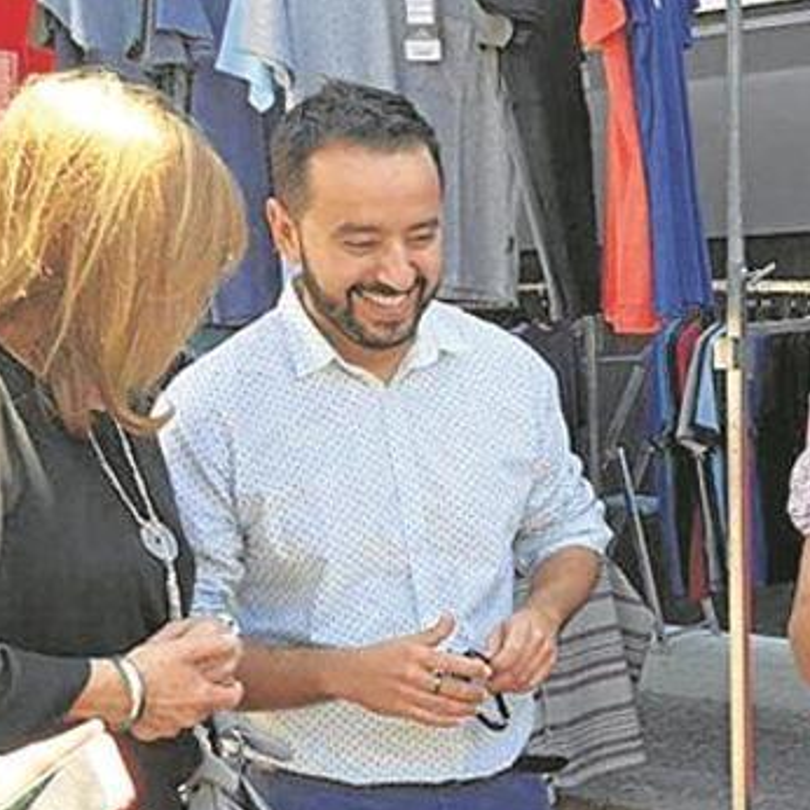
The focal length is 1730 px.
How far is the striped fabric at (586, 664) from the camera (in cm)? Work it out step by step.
Edge pixels: (611, 563), (559, 793)
True size ≈ 37.9 cm
Apparent size = √((611 - 559)² + (793 - 563)²) = 236 px
Depth = focal length · true size / apparent size = 1730 · 37.9 / 236 = 277.8 cm
